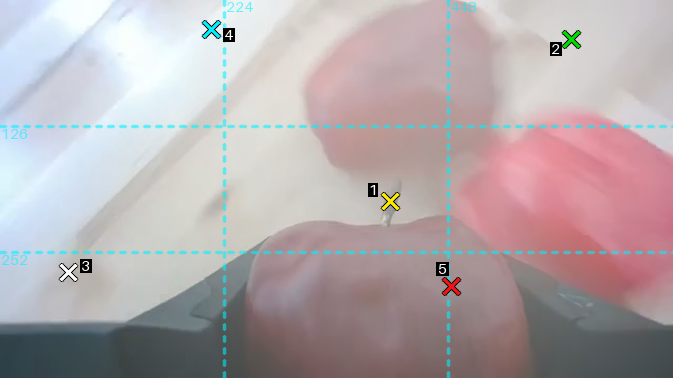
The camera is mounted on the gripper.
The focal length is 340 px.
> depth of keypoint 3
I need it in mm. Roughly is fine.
I'd say 190 millimeters.
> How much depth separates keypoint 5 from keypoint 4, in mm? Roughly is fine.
Around 147 millimeters deeper.
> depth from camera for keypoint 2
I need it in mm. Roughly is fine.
Roughly 207 millimeters from the viewpoint.
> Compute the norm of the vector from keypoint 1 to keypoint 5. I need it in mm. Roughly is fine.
Estimated: 118 millimeters.
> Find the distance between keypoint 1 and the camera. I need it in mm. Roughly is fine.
Close to 189 millimeters.
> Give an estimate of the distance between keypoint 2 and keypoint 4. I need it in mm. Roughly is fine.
They're about 226 millimeters apart.
